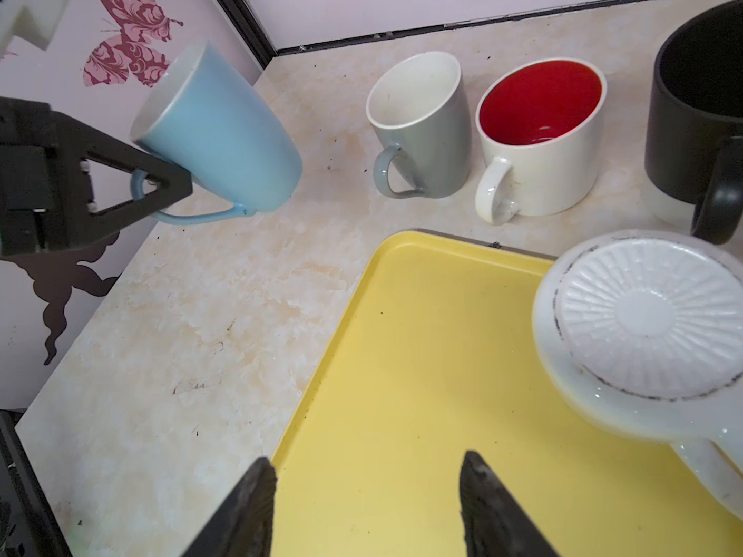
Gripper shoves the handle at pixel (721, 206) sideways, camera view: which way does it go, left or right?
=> right
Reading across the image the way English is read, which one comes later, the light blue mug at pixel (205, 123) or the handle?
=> the handle
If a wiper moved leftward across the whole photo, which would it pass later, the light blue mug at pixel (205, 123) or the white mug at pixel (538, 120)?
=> the light blue mug
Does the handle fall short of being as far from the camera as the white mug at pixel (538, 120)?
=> yes
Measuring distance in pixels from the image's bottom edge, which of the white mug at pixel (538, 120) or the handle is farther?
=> the white mug
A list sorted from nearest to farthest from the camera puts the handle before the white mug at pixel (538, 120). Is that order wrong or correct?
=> correct
